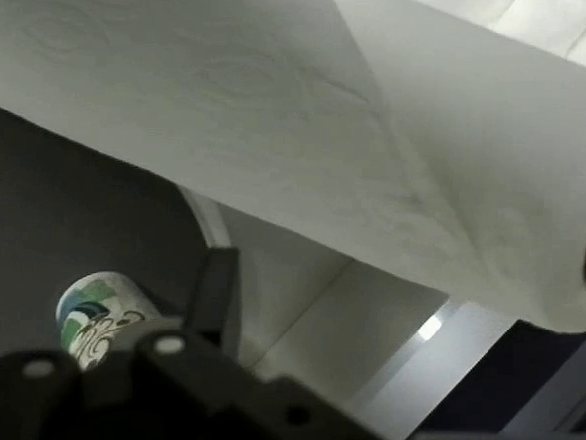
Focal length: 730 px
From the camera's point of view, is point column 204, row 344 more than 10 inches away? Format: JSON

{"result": false}

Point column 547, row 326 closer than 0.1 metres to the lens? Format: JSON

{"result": false}

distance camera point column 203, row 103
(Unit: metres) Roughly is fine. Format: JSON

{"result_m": 0.26}

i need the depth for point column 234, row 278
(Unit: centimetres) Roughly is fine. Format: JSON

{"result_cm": 15}

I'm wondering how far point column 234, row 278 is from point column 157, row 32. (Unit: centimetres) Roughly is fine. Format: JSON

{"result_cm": 14}

